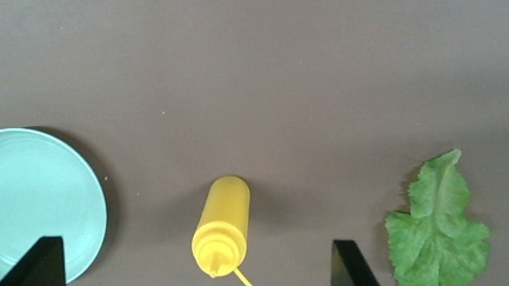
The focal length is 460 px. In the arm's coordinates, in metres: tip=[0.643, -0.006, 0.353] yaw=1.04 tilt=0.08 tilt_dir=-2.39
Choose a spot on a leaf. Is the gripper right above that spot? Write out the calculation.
Leaf: at (439, 247)
Spot straight below the gripper: (242, 107)
Offset right in the image: about 0.221 m
Offset up in the image: about -0.160 m
Image right, in the arm's axes = (cos(yaw), sin(yaw)) = (cos(1.04), sin(1.04)) = (0.506, 0.862)
Image up, in the arm's axes = (-sin(yaw), cos(yaw)) = (-0.862, 0.506)
Move = offset right * image right + offset up * image up = 0.221 * (0.506, 0.862) + (-0.160) * (-0.862, 0.506) = (0.250, 0.110) m
Goal = tip + move = (0.643, -0.006) + (0.250, 0.110) = (0.893, 0.104) m
Length of the move = sqrt(0.250^2 + 0.110^2) = 0.273 m
Lined up (within 0.02 m)? 0.273 >= 0.02, so no
